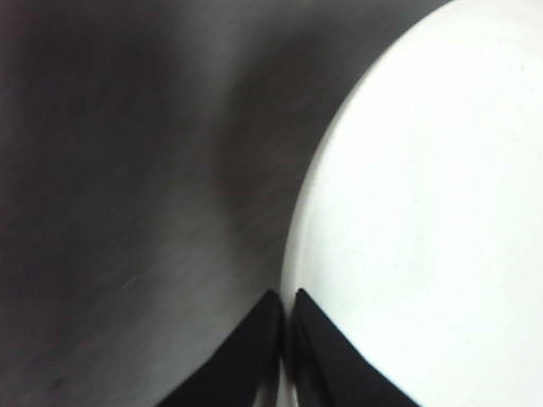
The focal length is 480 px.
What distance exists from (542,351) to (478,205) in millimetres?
73

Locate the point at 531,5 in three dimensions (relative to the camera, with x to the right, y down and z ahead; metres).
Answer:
(0.082, -0.062, 0.147)

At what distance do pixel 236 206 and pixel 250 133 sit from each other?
39 millimetres

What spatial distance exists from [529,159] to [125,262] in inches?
6.70

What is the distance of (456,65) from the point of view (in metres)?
0.140

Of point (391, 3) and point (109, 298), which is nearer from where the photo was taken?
point (109, 298)

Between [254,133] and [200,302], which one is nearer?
[200,302]

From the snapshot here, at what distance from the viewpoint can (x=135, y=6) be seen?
233 millimetres

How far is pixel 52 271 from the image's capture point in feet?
0.678

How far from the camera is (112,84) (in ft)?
0.739

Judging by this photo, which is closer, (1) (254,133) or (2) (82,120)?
(2) (82,120)

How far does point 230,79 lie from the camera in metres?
0.246

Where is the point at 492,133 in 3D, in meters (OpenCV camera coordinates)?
(0.074, -0.023, 0.157)

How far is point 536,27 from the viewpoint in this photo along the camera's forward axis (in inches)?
6.14

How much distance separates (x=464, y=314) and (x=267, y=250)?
0.362 feet

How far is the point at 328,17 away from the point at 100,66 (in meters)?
0.130

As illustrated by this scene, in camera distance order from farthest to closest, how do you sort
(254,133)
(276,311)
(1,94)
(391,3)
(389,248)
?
(391,3) → (254,133) → (1,94) → (389,248) → (276,311)

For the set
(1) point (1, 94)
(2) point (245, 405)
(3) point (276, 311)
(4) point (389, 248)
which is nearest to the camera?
(2) point (245, 405)

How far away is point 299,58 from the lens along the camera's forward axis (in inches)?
10.37

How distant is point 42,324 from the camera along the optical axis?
203mm

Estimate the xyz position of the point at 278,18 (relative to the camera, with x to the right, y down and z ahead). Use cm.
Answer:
(0.4, -10.2, 26.1)

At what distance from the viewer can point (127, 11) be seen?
232 mm

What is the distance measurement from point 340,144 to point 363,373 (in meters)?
0.055
